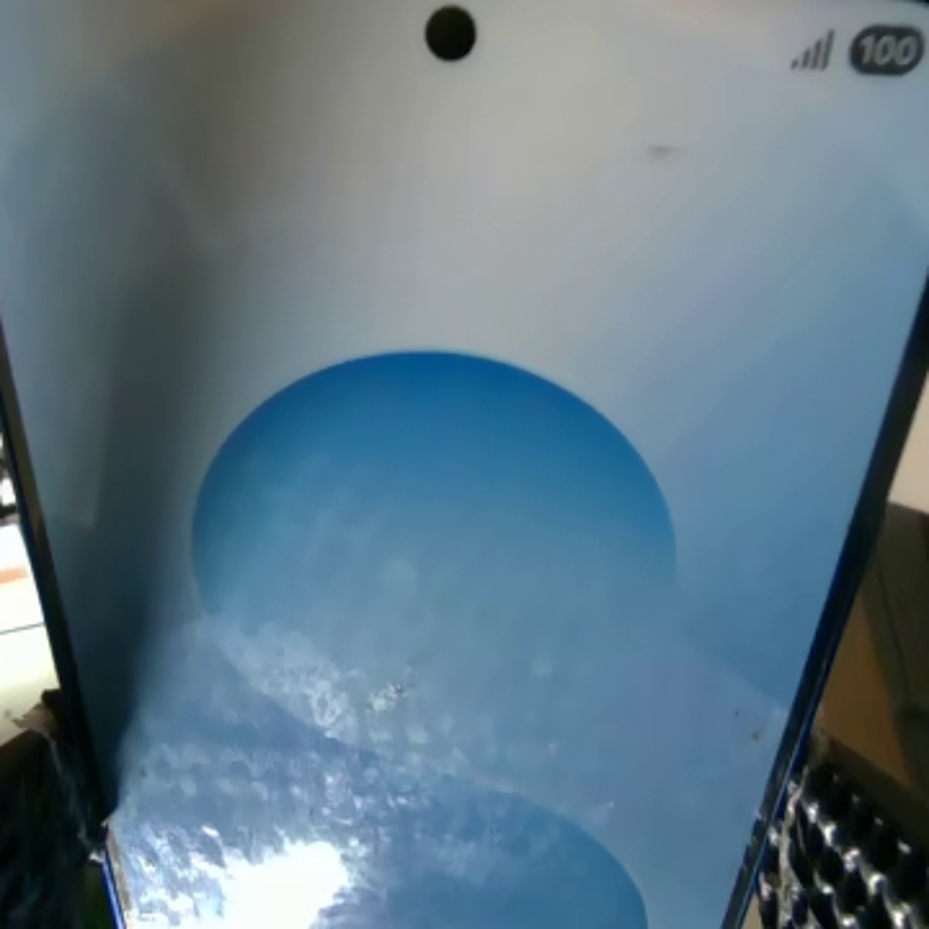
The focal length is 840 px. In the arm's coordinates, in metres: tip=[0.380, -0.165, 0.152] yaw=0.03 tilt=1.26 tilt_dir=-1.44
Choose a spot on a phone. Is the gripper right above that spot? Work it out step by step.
Phone: at (465, 282)
Going straight down, the gripper lands at: (427, 762)
Offset right in the picture: about 0.018 m
Offset up in the picture: about 0.026 m
Picture right, in the arm's axes = (cos(yaw), sin(yaw)) = (cos(0.03), sin(0.03)) = (1.000, 0.030)
Picture up, in the arm's axes = (-sin(yaw), cos(yaw)) = (-0.030, 1.000)
Move = offset right * picture right + offset up * picture up = 0.018 * (1.000, 0.030) + 0.026 * (-0.030, 1.000) = (0.017, 0.027) m
Target = tip + move = (0.380, -0.165) + (0.017, 0.027) = (0.397, -0.138) m
Length of the move = sqrt(0.017^2 + 0.027^2) = 0.032 m
Lined up (within 0.02 m)? 0.032 >= 0.02, so no
